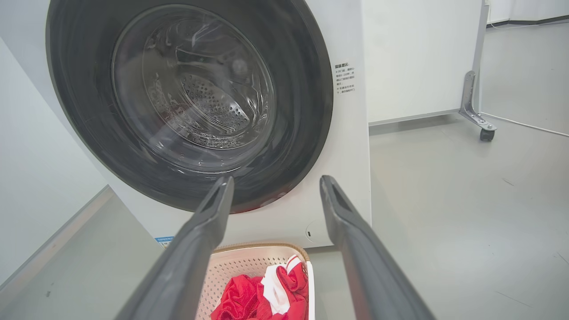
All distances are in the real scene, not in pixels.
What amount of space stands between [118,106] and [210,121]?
0.571 feet

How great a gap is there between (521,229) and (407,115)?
631mm

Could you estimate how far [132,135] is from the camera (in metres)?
0.457

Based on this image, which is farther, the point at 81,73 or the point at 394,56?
the point at 394,56

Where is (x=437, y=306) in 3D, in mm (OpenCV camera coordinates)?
(321, 273, 454)

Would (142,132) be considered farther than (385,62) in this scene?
No

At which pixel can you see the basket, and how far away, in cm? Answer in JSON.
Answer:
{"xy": [249, 265], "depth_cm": 55.3}

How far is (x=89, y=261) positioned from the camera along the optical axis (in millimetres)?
858

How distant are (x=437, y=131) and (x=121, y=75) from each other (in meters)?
1.213

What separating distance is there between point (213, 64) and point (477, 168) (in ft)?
3.022

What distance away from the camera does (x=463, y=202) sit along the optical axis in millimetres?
672

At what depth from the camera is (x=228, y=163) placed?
0.484 m

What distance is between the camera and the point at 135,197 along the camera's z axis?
0.549m

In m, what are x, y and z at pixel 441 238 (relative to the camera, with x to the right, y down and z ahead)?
(0.426, 0.165, 0.593)

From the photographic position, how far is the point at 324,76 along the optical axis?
359 mm

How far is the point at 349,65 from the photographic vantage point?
361mm

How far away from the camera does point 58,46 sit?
1.100 ft

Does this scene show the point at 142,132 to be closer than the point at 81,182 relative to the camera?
Yes
